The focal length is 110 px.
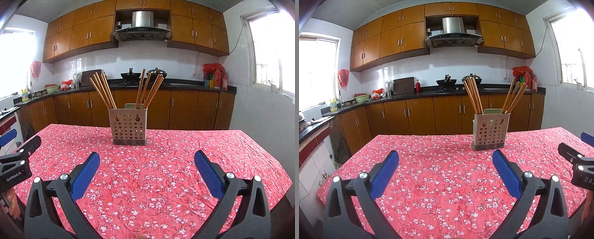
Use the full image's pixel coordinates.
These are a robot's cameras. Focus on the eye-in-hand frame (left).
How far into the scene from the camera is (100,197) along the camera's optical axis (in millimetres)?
197

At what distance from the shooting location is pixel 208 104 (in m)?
1.528

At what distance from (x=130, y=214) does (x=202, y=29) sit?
2.234 m

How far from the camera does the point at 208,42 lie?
136.2 cm

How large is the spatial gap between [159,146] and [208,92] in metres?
1.441

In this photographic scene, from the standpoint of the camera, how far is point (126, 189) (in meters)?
0.231

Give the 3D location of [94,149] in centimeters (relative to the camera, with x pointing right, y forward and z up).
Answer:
(-19.4, 37.6, -11.0)

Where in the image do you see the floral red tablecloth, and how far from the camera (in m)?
(147, 183), 0.250 m

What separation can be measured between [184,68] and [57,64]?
271.0 cm

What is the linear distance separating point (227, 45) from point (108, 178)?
242.6cm

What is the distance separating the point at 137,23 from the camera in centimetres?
131.5

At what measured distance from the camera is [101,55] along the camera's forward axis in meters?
1.750

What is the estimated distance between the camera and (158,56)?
179.7 cm

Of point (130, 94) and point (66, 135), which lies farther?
point (130, 94)

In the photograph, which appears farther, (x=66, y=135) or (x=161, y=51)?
(x=161, y=51)

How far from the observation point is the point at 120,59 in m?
1.793

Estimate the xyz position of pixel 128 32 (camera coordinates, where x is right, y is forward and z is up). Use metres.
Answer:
(-0.267, 1.275, 1.268)

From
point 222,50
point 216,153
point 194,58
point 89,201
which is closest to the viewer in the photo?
point 89,201
